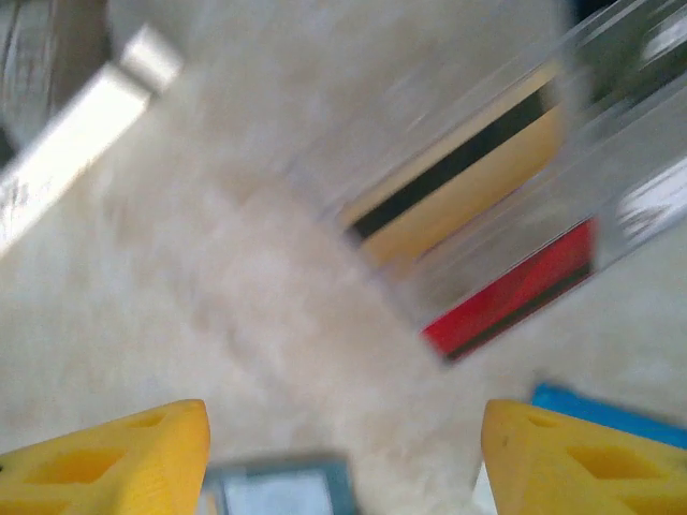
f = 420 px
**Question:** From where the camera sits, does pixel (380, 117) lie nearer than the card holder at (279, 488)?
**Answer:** yes

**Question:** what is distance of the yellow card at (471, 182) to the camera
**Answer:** roughly 0.157 metres

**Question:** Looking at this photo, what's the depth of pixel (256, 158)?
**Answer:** roughly 0.262 metres

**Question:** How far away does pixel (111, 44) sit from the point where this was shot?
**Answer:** roughly 0.246 metres

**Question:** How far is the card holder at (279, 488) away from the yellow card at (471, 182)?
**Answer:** roughly 0.190 metres

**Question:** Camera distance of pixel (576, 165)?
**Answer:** roughly 0.164 metres

